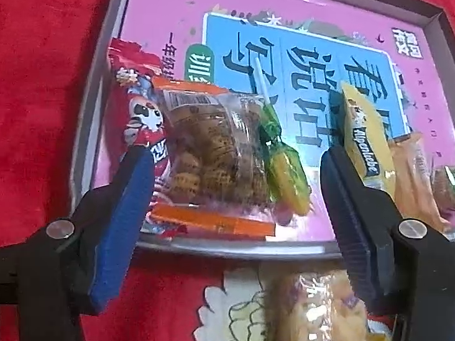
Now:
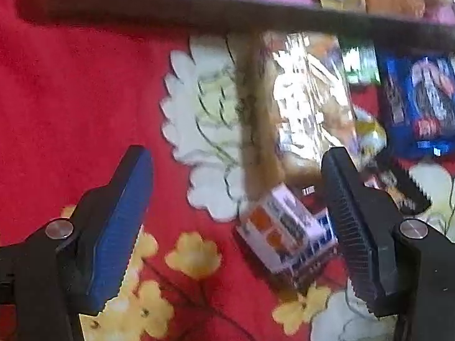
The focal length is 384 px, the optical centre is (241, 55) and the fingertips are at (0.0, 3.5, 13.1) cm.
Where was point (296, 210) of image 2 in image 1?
out of view
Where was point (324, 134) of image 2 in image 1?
out of view
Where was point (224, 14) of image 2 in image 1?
[258, 260]
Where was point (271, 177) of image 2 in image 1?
out of view
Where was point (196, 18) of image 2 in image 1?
[231, 260]
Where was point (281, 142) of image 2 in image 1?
out of view
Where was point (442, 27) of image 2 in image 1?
out of view
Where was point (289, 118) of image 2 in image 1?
out of view
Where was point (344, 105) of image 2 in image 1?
[361, 332]
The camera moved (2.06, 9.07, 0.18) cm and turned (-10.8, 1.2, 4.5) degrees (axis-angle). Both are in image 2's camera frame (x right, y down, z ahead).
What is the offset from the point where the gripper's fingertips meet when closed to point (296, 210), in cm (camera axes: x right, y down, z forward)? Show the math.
Same point in image 1: out of view, so can't triangulate
Estimated depth: about 15.3 cm
Right of the camera: about 2.4 cm
Down from the camera: about 6.6 cm
Offset = (right, down, depth) - fingertips = (2.4, 6.6, 15.3) - (0.0, 3.5, 13.1) = (2.4, 3.1, 2.2) cm
Between the fingers? no
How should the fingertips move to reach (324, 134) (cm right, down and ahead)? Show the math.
Same point in image 1: out of view, so can't triangulate
Estimated depth: about 17.9 cm
Right of the camera: about 4.0 cm
Down from the camera: about 3.8 cm
Offset = (right, down, depth) - fingertips = (4.0, 3.8, 17.9) - (0.0, 3.5, 13.1) = (4.0, 0.3, 4.8) cm
Between the fingers? no
